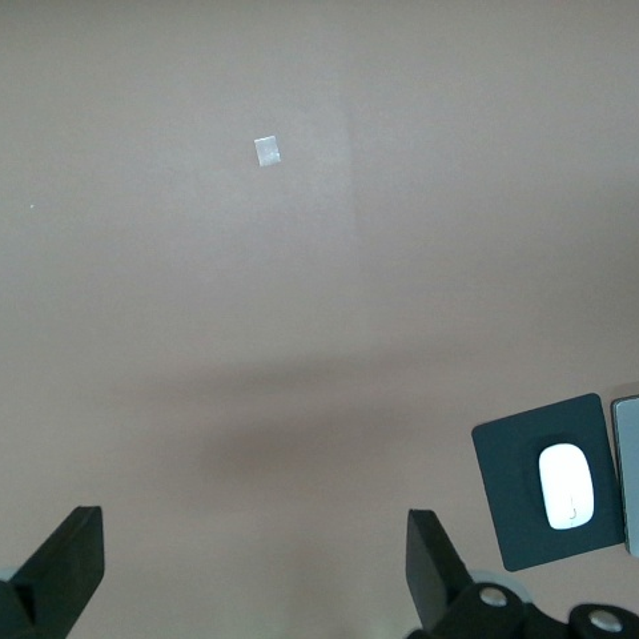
the mouse broader than 3 centimetres
Return a boolean.
true
